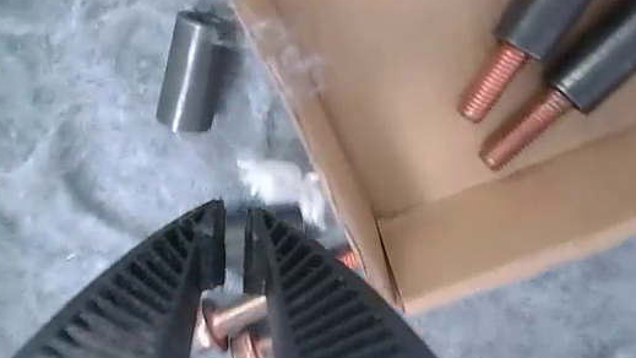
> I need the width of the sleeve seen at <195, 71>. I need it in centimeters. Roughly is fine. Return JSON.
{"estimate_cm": 2}
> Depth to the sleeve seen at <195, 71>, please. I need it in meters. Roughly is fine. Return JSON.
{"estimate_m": 0.16}
